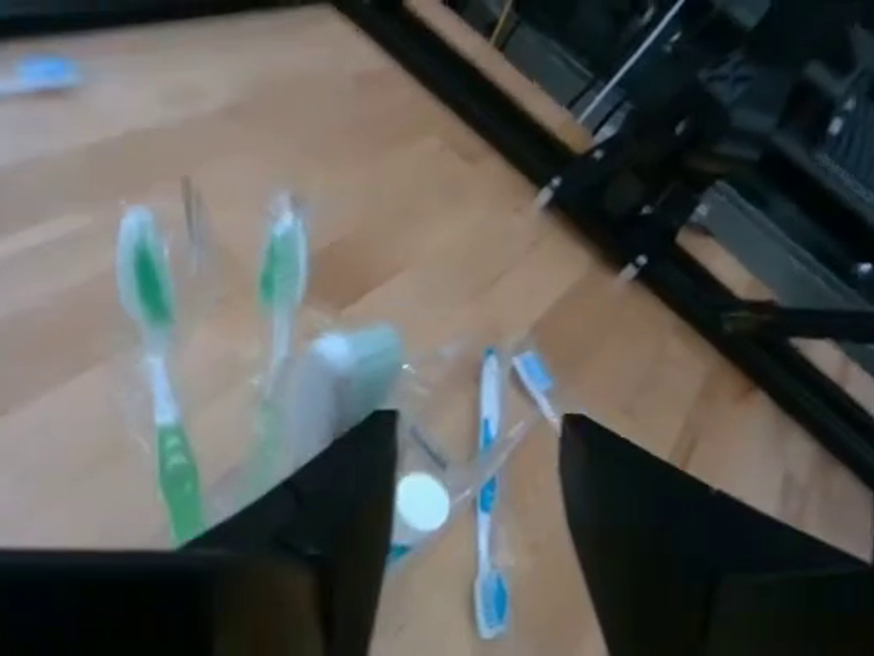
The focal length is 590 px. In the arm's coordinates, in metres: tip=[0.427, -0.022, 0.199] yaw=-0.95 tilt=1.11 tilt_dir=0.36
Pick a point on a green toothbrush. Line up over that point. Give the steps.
Green toothbrush: pixel (144, 266)
Going straight down, the gripper lands at: (228, 654)
Offset right in the picture ≈ -0.064 m
Offset up in the picture ≈ 0.024 m
Picture right, in the arm's axes = (cos(yaw), sin(yaw)) = (cos(-0.95), sin(-0.95)) = (0.582, -0.813)
Picture up, in the arm's axes = (-sin(yaw), cos(yaw)) = (0.813, 0.582)
Move = offset right * picture right + offset up * picture up = -0.064 * (0.582, -0.813) + 0.024 * (0.813, 0.582) = (-0.018, 0.066) m
Goal = tip + move = (0.427, -0.022) + (-0.018, 0.066) = (0.409, 0.044) m
Length of the move = sqrt((-0.018)^2 + 0.066^2) = 0.068 m
Lined up before moving (within 0.02 m)? 0.068 >= 0.02, so no
